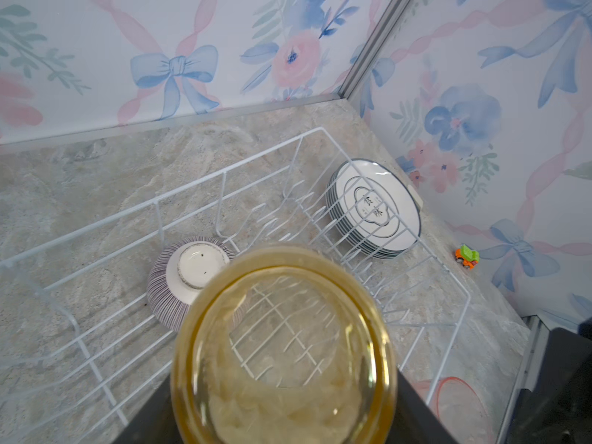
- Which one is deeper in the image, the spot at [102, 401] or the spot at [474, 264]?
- The spot at [474, 264]
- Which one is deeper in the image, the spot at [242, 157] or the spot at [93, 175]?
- The spot at [242, 157]
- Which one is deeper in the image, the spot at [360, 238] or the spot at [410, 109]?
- The spot at [410, 109]
